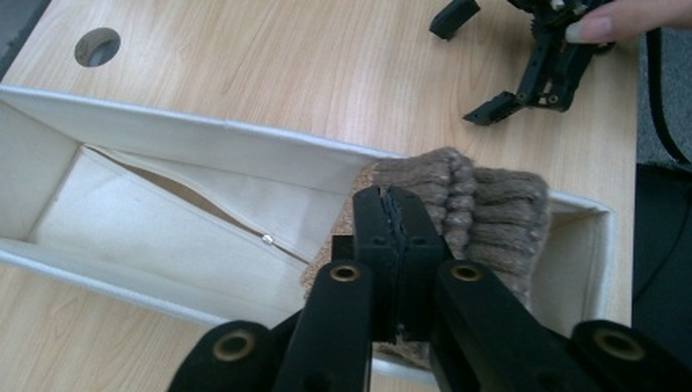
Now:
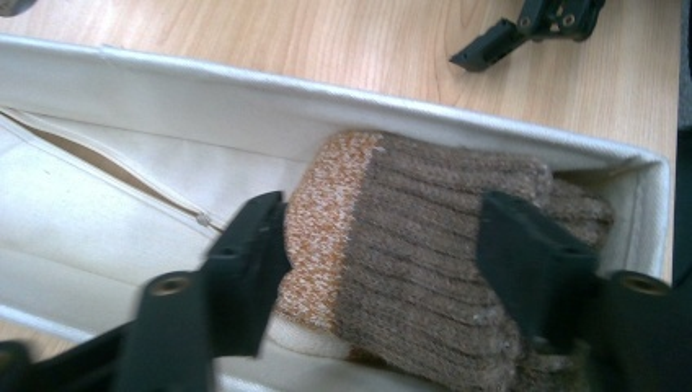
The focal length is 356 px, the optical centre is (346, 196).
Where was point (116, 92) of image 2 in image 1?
[217, 144]
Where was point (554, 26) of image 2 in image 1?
[542, 100]
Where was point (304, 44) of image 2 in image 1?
[344, 98]
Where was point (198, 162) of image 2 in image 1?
[263, 194]
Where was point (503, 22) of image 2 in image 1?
[505, 93]
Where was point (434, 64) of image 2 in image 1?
[450, 118]
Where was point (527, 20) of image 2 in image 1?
[523, 95]
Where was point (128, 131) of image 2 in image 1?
[204, 167]
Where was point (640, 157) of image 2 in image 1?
[597, 208]
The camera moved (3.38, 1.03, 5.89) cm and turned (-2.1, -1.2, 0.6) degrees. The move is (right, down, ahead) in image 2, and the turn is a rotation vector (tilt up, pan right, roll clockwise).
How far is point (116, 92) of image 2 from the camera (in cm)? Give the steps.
Same point in image 1: (217, 144)
Lens distortion: small
With the camera's turn undone = (217, 144) rotated by (2.1, 1.2, -0.6) degrees = (224, 132)
Disparity in x = 224 - 116 = 108 px
Pixels from centre = 224 - 346 = -122 px
Depth = (focal length · move right - pixels from centre · move ahead) / disparity = (356 · 3.38 - (-122) · 5.89) / 108 = (1203.28 - (-718.58)) / 108 = 1921.86 / 108 = 17.8 cm
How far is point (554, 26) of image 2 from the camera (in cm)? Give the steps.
Same point in image 1: (542, 100)
Lens distortion: small
With the camera's turn undone = (542, 100) rotated by (2.1, 1.2, -0.6) degrees = (553, 82)
Disparity in y = 82 - 26 = 56 px
Pixels from centre = 82 - 196 = -114 px
Depth = (focal length · move down - pixels from centre · move ahead) / disparity = (356 · 1.03 - (-114) · 5.89) / 56 = (366.68 - (-671.46)) / 56 = 1038.14 / 56 = 18.5 cm
